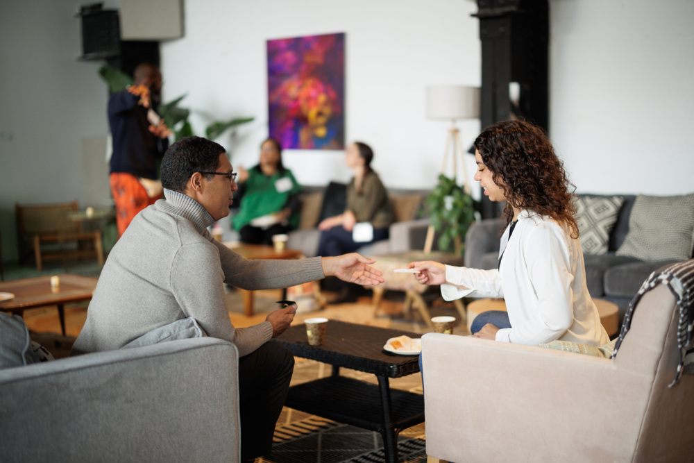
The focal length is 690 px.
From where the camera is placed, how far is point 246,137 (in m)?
7.54

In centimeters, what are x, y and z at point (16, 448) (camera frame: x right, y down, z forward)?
(-74, 48, 155)

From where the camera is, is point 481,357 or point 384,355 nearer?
point 481,357

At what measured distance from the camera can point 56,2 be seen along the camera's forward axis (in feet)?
27.2

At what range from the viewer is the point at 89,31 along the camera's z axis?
27.3ft

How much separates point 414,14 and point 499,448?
4808 millimetres

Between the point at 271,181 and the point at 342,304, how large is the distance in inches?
57.1

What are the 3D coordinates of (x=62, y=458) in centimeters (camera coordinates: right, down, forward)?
(-67, 53, 162)

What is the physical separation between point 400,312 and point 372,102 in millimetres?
2206

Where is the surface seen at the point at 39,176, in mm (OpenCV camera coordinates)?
(-3611, -645, 8148)

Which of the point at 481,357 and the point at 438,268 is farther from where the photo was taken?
the point at 438,268

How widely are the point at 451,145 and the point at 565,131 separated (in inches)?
38.4

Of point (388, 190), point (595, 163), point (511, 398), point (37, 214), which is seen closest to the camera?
point (511, 398)

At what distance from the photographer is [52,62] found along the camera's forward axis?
8.27m

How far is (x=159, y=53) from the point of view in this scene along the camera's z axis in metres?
8.40

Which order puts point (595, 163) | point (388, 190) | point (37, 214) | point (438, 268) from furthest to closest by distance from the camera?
point (37, 214) > point (388, 190) > point (595, 163) > point (438, 268)

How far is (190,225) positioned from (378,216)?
373 centimetres

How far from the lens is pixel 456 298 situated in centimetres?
246

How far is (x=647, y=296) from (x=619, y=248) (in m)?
3.02

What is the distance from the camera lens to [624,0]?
16.3 feet

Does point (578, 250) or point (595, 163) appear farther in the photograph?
point (595, 163)

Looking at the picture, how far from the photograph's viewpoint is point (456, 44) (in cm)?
580

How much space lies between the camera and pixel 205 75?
310 inches
